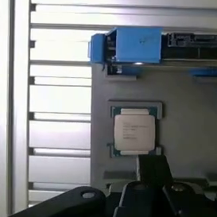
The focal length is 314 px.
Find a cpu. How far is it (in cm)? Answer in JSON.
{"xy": [133, 132], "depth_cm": 32.3}
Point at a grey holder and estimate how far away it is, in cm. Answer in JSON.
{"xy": [198, 121], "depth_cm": 33.5}
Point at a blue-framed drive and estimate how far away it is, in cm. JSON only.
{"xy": [189, 47], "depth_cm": 18.5}
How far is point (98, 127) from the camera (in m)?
0.337
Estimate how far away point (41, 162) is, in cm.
34.8
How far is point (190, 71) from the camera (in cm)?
33.1
